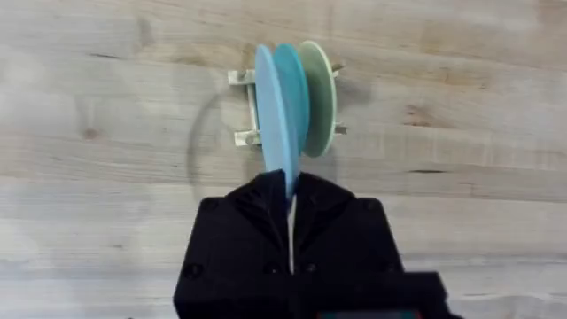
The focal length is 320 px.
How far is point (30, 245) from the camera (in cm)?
35.3
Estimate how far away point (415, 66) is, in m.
0.41
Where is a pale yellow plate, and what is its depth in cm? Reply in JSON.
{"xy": [319, 93], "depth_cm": 29.2}
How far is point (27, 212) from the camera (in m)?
0.35
